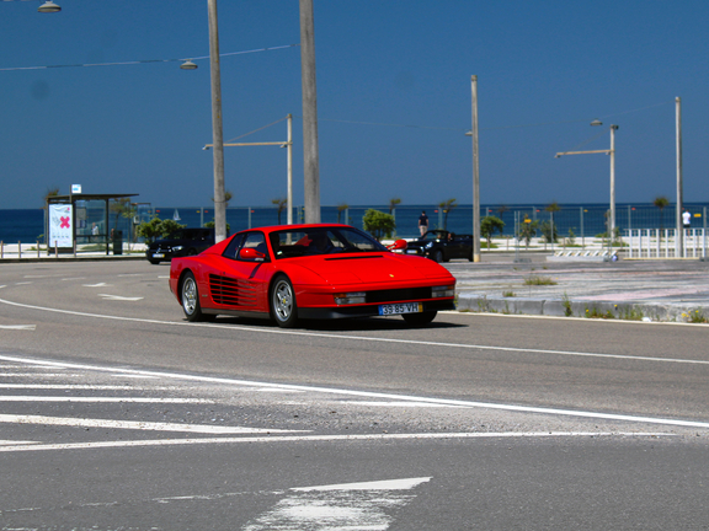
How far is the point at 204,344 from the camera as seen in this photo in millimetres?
11039

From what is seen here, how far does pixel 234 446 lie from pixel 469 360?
400 cm

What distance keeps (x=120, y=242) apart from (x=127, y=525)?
143ft

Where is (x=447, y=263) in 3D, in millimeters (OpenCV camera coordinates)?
(3125, -62, 31962)

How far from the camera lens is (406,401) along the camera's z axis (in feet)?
23.7

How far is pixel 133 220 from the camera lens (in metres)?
54.4

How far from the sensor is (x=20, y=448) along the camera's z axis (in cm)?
582

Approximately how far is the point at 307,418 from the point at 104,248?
42534mm

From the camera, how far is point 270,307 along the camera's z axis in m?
12.8

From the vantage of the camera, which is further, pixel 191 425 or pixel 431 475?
pixel 191 425

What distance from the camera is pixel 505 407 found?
6.95 meters

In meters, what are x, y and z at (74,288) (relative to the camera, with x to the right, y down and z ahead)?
(-6.58, 0.54, 22.45)

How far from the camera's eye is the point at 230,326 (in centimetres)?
1332

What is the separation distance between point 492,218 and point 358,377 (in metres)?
52.3

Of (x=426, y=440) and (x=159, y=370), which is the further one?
(x=159, y=370)

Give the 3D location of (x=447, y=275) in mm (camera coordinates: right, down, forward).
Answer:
(1223, 138, 12509)

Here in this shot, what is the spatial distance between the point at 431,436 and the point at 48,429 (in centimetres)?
254

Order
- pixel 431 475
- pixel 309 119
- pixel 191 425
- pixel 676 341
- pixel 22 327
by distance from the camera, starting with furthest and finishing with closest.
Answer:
pixel 309 119
pixel 22 327
pixel 676 341
pixel 191 425
pixel 431 475

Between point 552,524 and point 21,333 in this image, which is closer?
point 552,524

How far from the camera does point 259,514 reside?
441 centimetres

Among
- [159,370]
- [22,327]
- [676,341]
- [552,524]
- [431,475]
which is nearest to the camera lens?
[552,524]

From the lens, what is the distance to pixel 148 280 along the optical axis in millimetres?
25871

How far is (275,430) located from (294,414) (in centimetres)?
52
